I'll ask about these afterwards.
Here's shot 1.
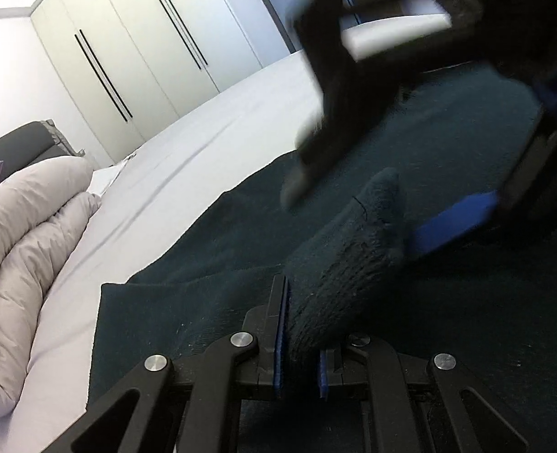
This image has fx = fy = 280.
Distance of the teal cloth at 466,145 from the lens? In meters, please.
0.198 m
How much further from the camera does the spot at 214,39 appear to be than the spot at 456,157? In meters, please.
1.581 m
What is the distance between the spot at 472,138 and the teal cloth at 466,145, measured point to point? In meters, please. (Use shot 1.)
0.014 m
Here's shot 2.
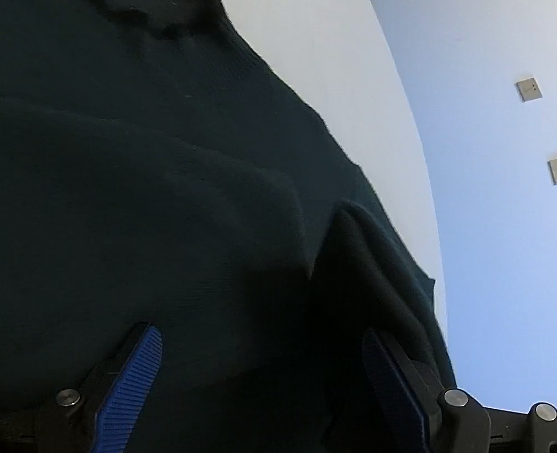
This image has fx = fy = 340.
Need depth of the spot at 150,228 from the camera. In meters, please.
0.124 m
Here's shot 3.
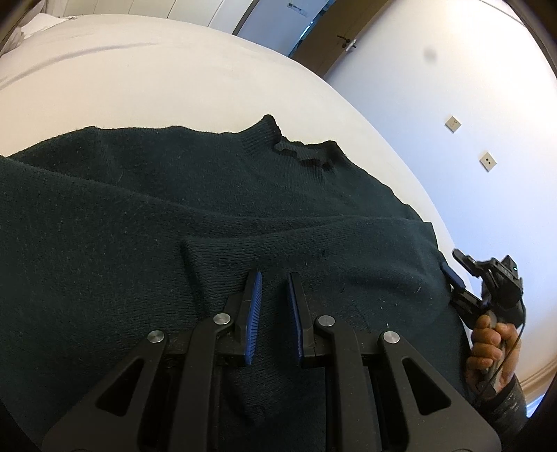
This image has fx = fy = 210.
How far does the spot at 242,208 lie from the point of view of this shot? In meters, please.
0.152 m
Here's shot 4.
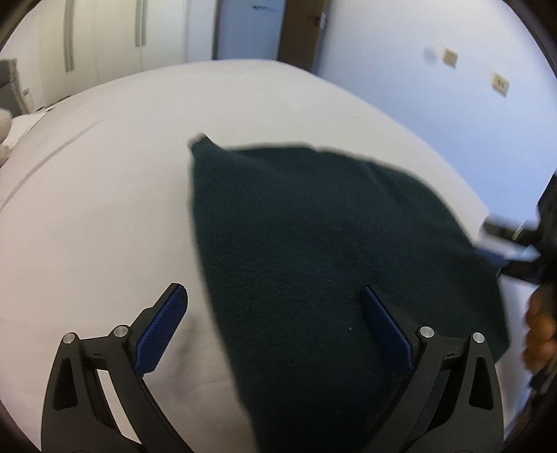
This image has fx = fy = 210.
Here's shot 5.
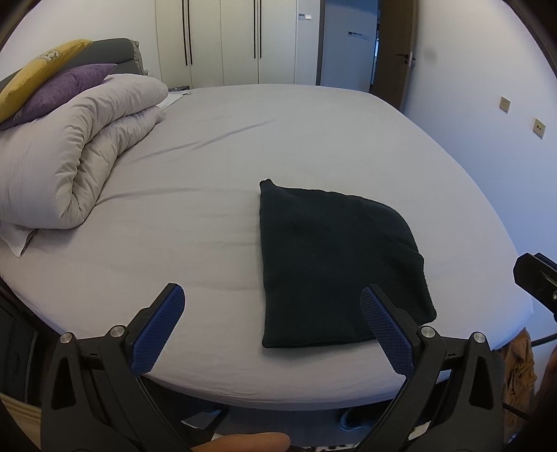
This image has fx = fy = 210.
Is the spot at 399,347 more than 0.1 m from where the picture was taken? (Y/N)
N
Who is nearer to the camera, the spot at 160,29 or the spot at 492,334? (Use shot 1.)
the spot at 492,334
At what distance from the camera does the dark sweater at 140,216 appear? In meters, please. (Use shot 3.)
0.106 m
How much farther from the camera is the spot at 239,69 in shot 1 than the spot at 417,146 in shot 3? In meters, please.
0.768 m
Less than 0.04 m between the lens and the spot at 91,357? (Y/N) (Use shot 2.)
N
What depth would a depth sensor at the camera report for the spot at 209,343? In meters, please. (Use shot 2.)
0.137 m
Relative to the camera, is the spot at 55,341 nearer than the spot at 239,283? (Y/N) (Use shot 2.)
Y
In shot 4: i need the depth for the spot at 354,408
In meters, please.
0.078 m
